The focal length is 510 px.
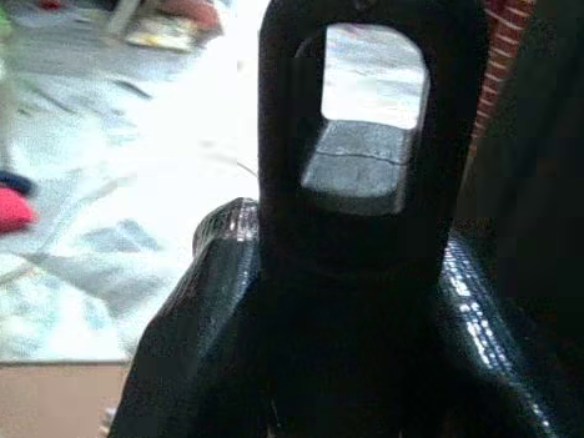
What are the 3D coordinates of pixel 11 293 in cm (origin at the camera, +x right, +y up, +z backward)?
(-57.6, -15.4, -103.4)

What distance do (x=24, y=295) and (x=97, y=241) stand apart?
0.21 meters

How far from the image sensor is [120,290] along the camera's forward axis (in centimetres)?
108.0

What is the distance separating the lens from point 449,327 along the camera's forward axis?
64 mm

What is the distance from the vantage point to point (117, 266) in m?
1.14

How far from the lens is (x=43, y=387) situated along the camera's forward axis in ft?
2.89

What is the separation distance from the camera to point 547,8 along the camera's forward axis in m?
0.68

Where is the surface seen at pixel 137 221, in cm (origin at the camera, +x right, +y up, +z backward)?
(-38.6, -0.6, -126.4)

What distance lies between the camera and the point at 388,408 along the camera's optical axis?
0.07 meters

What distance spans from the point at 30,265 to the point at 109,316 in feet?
0.79

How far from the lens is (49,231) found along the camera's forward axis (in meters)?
1.19

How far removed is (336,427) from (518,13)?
31.58 inches

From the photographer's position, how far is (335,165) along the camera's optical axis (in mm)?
66

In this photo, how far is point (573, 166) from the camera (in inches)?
32.11

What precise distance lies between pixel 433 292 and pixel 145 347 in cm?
3.8

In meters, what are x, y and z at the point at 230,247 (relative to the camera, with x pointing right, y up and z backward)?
(-0.009, -0.004, -0.072)
